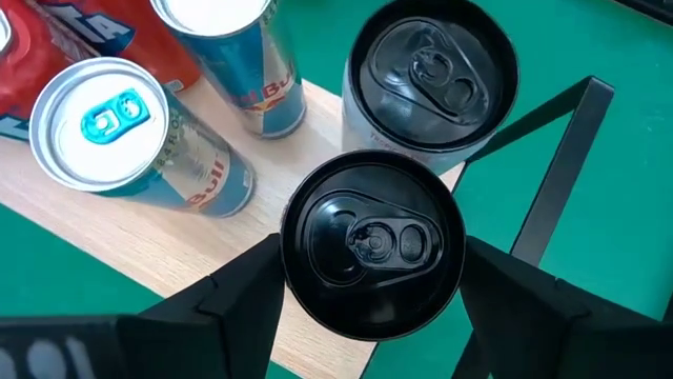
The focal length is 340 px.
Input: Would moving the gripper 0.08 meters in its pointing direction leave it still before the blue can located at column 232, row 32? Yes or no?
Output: no
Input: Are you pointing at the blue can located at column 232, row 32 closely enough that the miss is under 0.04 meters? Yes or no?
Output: no
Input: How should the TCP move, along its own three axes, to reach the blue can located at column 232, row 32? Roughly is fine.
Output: left by 5 centimeters, then up by 7 centimeters, then forward by 5 centimeters
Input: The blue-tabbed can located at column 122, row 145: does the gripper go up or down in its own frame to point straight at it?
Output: up
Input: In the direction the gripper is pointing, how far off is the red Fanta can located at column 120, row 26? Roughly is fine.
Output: 11 centimeters
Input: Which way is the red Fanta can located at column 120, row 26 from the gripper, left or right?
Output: left
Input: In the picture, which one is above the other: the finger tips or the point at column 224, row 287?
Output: the finger tips
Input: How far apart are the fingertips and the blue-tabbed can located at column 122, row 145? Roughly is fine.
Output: 10 centimeters
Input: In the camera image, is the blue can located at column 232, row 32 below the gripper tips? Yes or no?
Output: no
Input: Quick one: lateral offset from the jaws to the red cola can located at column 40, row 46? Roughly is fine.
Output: left by 15 centimeters
